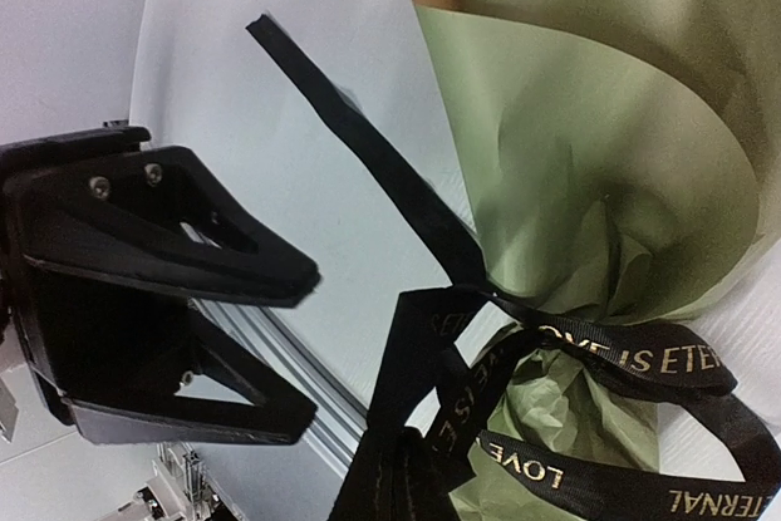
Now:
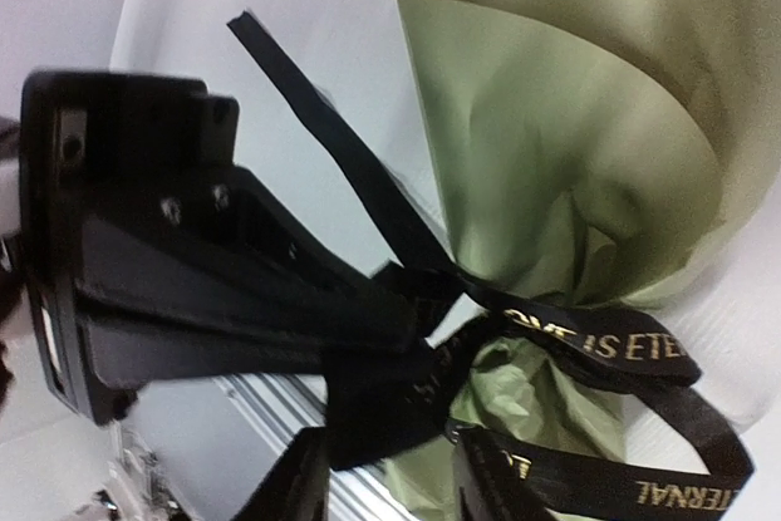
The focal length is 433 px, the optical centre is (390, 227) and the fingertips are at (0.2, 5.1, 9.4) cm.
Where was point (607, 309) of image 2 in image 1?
[641, 325]
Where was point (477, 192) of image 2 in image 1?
[508, 207]
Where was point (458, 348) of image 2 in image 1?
[496, 365]
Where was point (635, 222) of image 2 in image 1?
[670, 233]
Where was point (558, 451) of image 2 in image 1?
[590, 462]
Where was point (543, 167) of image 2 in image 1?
[574, 178]
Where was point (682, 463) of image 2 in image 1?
[717, 468]
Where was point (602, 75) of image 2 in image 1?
[631, 83]
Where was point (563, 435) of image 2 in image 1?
[597, 445]
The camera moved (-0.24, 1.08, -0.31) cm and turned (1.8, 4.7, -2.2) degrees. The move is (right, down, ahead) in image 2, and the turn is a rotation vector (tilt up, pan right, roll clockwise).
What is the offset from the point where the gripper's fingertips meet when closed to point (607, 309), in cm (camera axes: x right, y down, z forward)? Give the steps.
Same point in image 1: (641, 325)
Lens distortion: too large to triangulate
Depth ≈ 13.2 cm
Right of the camera ≈ 7.3 cm
Down from the camera ≈ 2.8 cm
From the fingertips = (right, down, depth) − fingertips = (7.3, 2.8, 13.2) − (0.2, 5.1, 9.4) = (7.1, -2.3, 3.8) cm
Between the fingers? no
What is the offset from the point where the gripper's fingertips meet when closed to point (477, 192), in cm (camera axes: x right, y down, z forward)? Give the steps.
Same point in image 1: (508, 207)
Lens distortion: small
With the camera's turn undone = (508, 207) rotated by (-1.8, -4.7, 2.2) degrees = (471, 225)
Disparity in y = 225 − 192 = 33 px
Pixels from centre = 225 − 227 = -2 px
Depth = (focal length × move down − pixels from centre × move ahead) / disparity = (433 × 1.08 − (-2) × (-0.31)) / 33 = (467.64 − 0.62) / 33 = 467.02 / 33 = 14.2 cm
Right of the camera = (x − centre x) × depth / focal length = (477 − 390) × 14.2 / 433 = 2.9 cm
Down from the camera = (y − centre y) × depth / focal length = (192 − 227) × 14.2 / 433 = -1.1 cm
From the fingertips = (right, down, depth) − fingertips = (2.9, -1.1, 14.2) − (0.2, 5.1, 9.4) = (2.7, -6.2, 4.8) cm
Between the fingers? no
